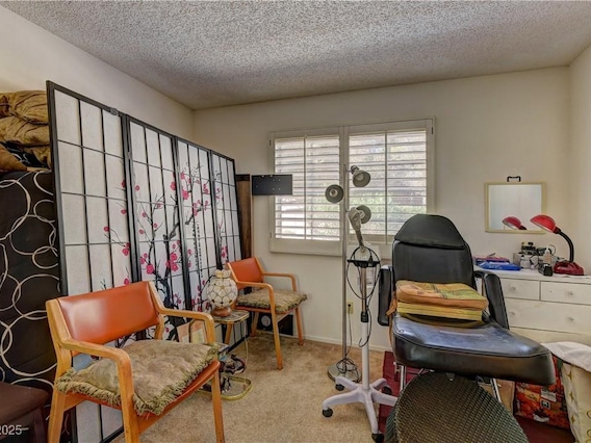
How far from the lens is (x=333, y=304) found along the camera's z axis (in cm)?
304

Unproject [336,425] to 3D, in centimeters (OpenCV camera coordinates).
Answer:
(25, 123, 181)

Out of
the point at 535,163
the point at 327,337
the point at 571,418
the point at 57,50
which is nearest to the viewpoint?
the point at 571,418

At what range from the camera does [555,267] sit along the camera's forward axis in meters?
2.18

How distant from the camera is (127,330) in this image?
1.69 m

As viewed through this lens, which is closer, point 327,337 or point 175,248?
point 175,248

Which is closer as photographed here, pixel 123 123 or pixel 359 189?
pixel 123 123

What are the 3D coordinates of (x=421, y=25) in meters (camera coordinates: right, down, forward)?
(0.81, -1.26, 1.93)

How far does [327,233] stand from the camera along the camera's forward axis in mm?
3020

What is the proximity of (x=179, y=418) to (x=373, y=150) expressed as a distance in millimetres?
2594

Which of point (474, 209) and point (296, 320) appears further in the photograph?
point (296, 320)

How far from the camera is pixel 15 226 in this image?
1561 mm

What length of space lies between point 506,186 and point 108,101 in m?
3.36

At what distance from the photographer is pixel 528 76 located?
2498 mm

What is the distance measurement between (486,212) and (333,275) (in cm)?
148

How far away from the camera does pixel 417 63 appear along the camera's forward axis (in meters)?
2.42

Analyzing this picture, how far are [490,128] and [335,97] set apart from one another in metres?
1.42

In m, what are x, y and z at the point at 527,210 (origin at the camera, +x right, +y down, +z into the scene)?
(1.93, -0.09, 2.49)

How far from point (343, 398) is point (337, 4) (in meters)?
2.39

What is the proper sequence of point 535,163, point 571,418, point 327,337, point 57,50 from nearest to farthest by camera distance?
1. point 571,418
2. point 57,50
3. point 535,163
4. point 327,337

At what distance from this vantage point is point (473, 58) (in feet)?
7.64

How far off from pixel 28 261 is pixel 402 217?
267 centimetres

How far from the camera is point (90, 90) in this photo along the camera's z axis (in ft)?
7.46
